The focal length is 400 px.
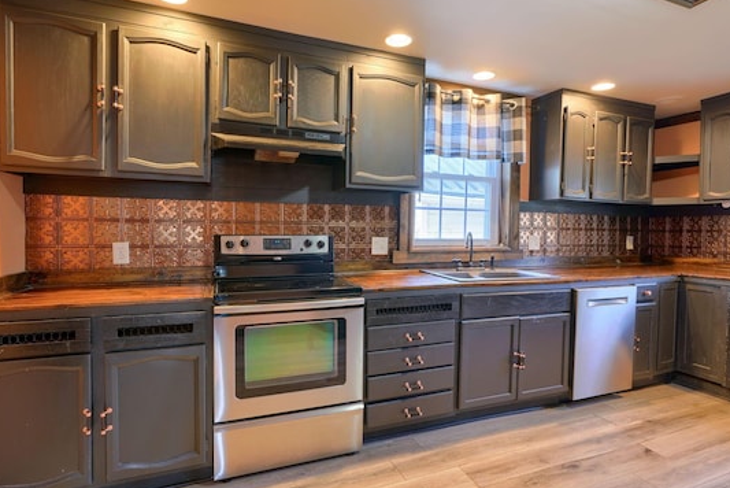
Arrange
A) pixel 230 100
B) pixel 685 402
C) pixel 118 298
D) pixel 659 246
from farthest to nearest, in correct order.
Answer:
pixel 659 246 → pixel 685 402 → pixel 230 100 → pixel 118 298

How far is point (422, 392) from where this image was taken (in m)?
2.37

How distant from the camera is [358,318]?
7.12 ft

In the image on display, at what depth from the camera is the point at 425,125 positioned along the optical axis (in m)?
2.84

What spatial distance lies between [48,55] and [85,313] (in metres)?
1.21

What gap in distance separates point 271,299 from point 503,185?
224 cm

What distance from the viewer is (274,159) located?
2407 millimetres

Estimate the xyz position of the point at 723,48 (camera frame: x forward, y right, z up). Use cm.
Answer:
(237, 213, 116)

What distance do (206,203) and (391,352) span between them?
1.40 metres

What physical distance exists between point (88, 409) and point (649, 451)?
286 cm

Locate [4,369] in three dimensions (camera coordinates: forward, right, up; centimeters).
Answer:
(161, -144, -50)

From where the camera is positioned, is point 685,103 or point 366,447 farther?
point 685,103

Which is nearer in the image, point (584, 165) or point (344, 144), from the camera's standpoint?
point (344, 144)

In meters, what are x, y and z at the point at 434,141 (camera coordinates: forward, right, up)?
(2.89, 0.50, 0.74)

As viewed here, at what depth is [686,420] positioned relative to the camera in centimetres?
263

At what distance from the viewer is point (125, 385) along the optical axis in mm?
1779

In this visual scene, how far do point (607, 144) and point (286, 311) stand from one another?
2.93 m

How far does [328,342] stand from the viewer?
2.14 metres

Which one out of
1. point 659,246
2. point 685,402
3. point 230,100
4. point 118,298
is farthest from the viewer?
point 659,246

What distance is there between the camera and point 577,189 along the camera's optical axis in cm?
318

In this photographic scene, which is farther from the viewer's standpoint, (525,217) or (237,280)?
(525,217)

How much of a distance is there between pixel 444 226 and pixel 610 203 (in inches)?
62.0

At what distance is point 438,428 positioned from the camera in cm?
249
